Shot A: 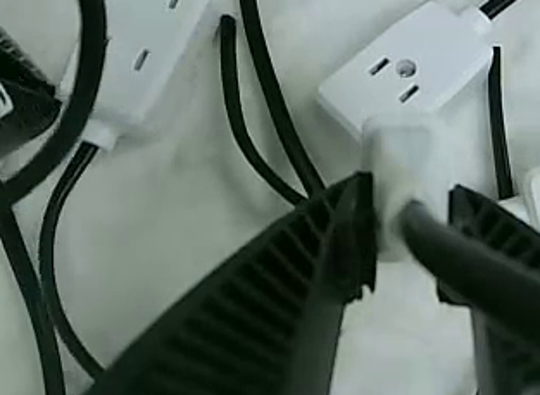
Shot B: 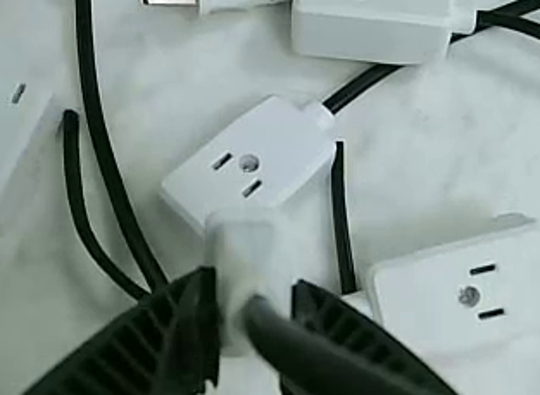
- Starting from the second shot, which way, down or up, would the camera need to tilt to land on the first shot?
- down
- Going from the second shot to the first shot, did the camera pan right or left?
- left
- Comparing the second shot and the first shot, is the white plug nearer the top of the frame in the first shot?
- yes
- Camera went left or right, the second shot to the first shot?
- left
